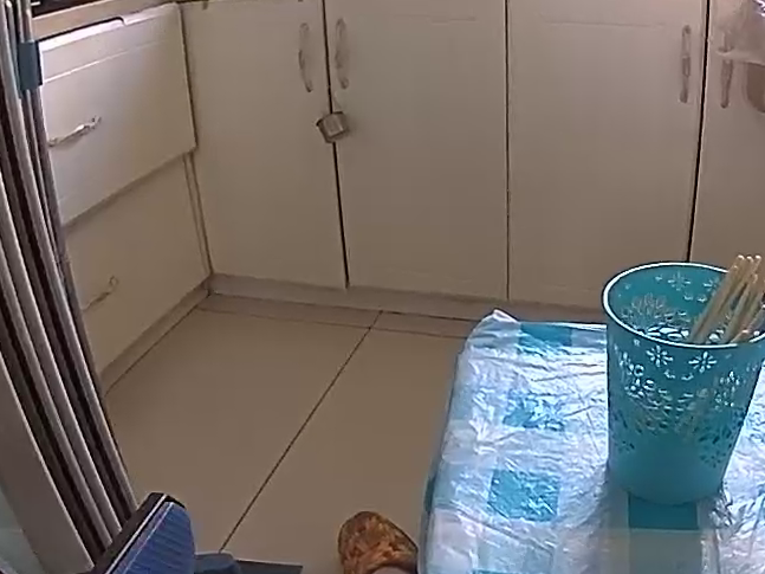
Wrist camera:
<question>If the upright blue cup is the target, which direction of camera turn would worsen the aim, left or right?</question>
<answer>left</answer>
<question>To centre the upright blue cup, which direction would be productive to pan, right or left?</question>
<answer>right</answer>
